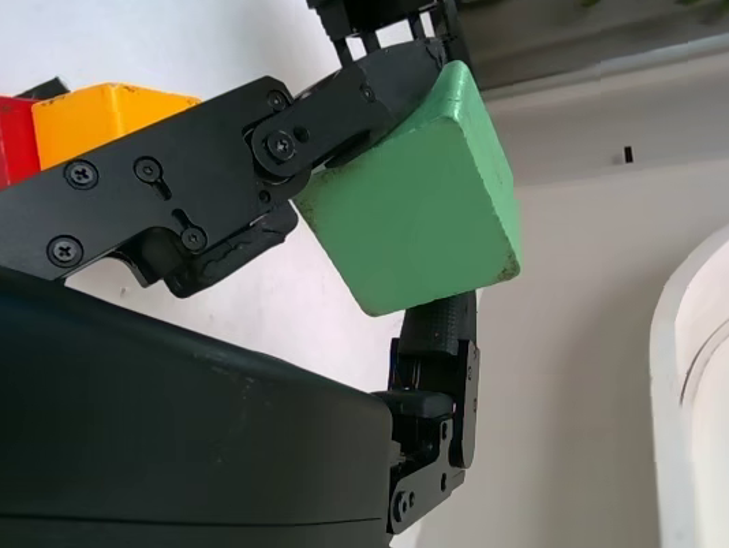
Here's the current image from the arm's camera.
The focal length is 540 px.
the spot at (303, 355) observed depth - 458 mm
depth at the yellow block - 181 mm
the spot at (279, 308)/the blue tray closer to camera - Can't see any blue tray
